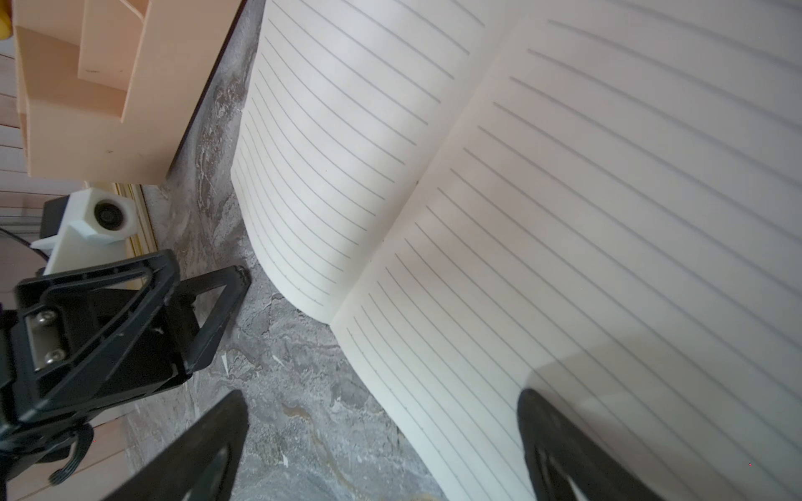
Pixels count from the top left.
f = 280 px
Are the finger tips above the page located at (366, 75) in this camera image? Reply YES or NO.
NO
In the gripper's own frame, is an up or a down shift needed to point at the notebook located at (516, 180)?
up
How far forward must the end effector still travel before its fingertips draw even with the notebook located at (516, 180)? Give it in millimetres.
33 millimetres
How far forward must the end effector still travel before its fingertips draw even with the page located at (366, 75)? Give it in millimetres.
63 millimetres
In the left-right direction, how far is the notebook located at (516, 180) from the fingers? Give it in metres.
right by 0.044 metres
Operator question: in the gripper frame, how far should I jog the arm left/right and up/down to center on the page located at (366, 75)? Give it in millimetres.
left by 9 millimetres, up by 95 millimetres
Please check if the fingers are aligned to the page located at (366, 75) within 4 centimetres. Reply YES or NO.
NO
